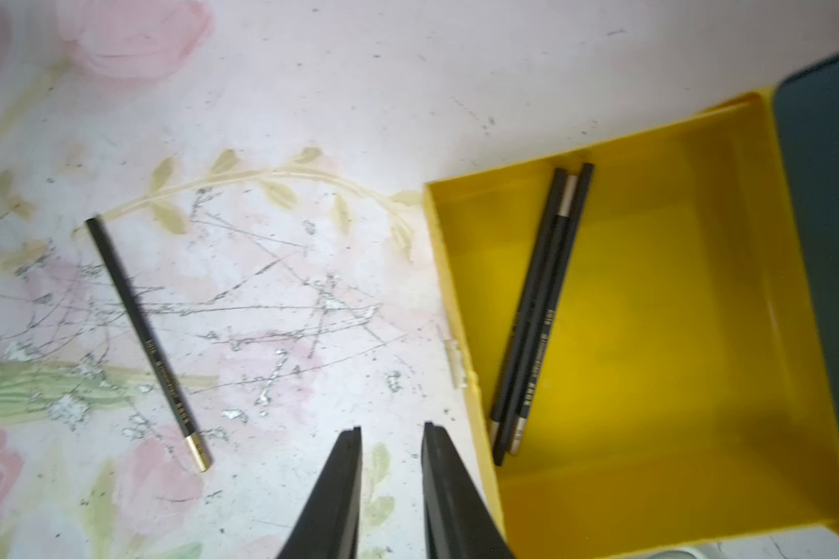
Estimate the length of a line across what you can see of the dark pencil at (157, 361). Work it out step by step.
Physical size ≈ 17.7 cm
Opposite edges: (92, 218), (207, 469)
Size in pixels = √((207 − 92)² + (469 − 218)²) = 276 px
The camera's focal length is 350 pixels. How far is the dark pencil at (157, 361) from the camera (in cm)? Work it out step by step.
Distance from the camera = focal length × physical size / size in pixels = 350 × 17.7 / 276 = 22.4 cm
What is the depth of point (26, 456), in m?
0.246
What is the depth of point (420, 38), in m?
0.234
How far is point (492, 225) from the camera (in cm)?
23.0
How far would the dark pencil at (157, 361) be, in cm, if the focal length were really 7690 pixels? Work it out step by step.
Distance from the camera = focal length × physical size / size in pixels = 7690 × 17.7 / 276 = 493.2 cm
